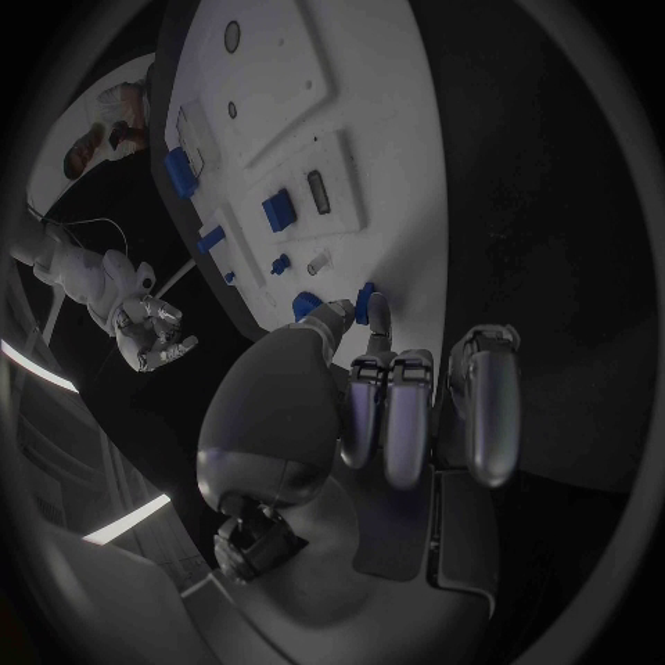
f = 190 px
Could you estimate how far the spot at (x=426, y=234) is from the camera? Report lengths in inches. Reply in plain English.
About 3.8 inches.
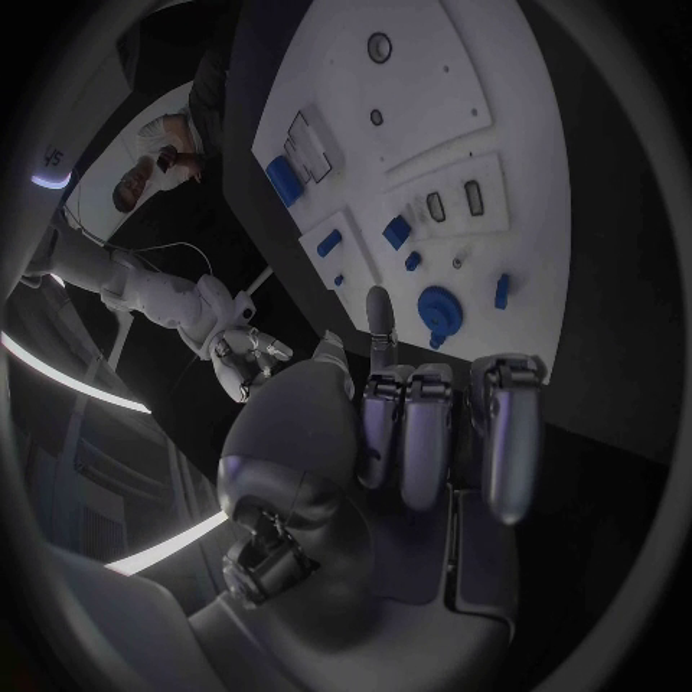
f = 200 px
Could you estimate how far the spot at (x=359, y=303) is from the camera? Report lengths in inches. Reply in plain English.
About 14.9 inches.
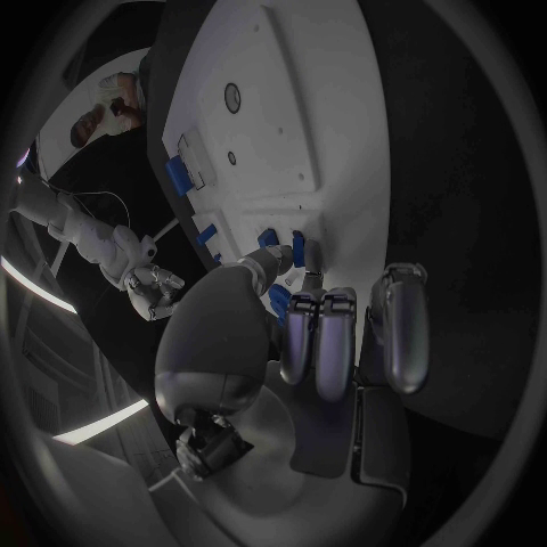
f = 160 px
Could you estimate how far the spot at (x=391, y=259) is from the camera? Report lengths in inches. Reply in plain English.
About 4.0 inches.
